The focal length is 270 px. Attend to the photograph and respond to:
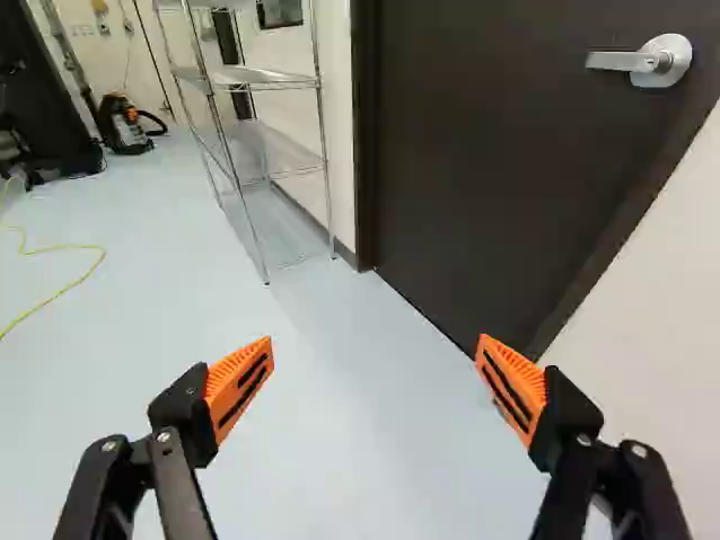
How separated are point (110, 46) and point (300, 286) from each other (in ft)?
13.300

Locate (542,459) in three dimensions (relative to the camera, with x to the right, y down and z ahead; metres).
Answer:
(0.078, 0.081, 0.108)

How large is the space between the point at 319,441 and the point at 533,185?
3.072ft

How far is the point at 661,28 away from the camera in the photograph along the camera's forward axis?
0.382m

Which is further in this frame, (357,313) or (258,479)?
(357,313)

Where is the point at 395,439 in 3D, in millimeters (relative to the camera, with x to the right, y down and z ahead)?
(113, 538, 826)

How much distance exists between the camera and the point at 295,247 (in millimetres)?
1664

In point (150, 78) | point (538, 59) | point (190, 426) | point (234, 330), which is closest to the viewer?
point (190, 426)

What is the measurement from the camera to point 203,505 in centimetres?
8.4

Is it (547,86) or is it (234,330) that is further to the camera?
(234,330)

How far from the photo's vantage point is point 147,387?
99.3 centimetres

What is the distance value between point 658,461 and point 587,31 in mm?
689

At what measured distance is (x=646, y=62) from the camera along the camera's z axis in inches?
15.74

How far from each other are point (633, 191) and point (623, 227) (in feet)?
0.208

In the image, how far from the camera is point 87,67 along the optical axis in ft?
10.216

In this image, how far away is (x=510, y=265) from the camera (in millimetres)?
750

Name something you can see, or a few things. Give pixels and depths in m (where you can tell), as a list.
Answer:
- wire shelf rack (257, 81)
- door (484, 169): 0.726 m

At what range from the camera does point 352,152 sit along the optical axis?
3.707ft
